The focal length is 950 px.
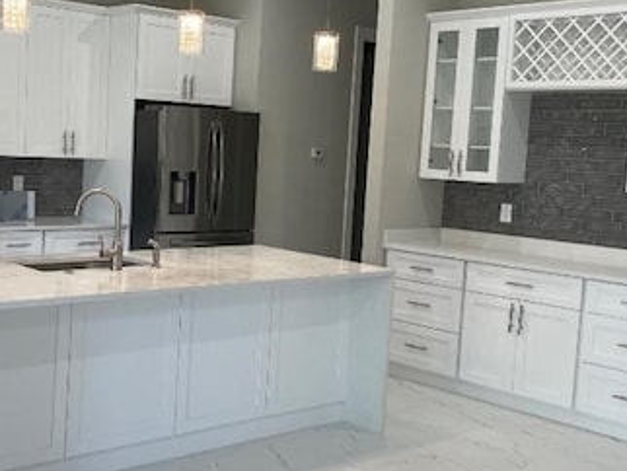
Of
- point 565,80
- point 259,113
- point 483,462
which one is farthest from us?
point 259,113

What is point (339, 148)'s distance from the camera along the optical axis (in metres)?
7.53

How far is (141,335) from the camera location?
4.03 m

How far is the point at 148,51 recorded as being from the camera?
644cm

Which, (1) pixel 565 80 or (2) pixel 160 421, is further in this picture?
(1) pixel 565 80

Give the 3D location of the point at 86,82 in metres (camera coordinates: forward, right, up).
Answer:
(6.49, -1.58, 1.07)

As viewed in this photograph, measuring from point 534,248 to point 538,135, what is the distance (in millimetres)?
711

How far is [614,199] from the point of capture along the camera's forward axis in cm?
585

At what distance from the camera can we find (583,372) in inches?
210

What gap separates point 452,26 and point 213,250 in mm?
2332

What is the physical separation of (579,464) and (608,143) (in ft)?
6.67

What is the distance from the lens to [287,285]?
14.5 feet

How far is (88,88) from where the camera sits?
21.3 feet

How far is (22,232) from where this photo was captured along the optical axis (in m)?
5.92

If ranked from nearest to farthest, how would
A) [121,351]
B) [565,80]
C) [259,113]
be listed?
[121,351], [565,80], [259,113]

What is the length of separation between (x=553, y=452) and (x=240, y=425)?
1609mm

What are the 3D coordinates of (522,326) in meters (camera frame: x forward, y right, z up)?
(5.59, 1.18, -0.52)

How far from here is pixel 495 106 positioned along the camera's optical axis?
19.8 feet

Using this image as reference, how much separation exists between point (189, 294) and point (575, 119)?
9.77 ft

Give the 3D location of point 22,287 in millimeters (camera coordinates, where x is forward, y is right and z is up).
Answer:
(3504, -1104, -196)

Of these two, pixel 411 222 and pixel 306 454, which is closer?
pixel 306 454

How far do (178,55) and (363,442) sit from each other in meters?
3.18

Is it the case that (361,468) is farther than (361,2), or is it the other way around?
(361,2)
